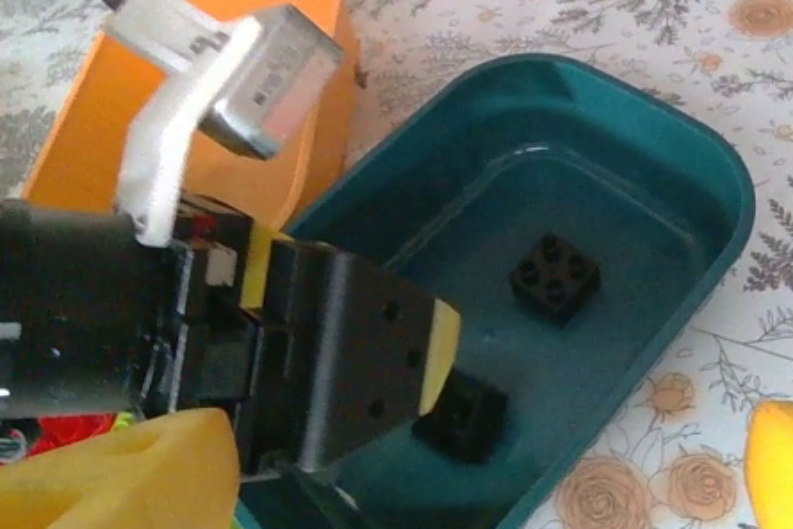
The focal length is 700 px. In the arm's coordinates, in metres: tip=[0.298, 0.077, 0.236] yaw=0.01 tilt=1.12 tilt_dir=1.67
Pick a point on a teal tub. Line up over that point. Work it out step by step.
Teal tub: pixel (535, 146)
Spot straight below the gripper: below the picture
Offset right in the picture ≈ -0.011 m
Offset up in the picture ≈ 0.229 m
Picture right, in the arm's axes = (cos(yaw), sin(yaw)) = (cos(0.01), sin(0.01)) = (1.000, 0.010)
Picture up, in the arm's axes = (-sin(yaw), cos(yaw)) = (-0.010, 1.000)
Move = offset right · picture right + offset up · picture up = -0.011 · (1.000, 0.010) + 0.229 · (-0.010, 1.000) = (-0.013, 0.229) m
Target = tip + move = (0.298, 0.077) + (-0.013, 0.229) = (0.285, 0.306) m
Distance to move = √((-0.013)² + 0.229²) = 0.229 m
Lined up before moving (within 0.02 m)? 0.229 ≥ 0.02, so no
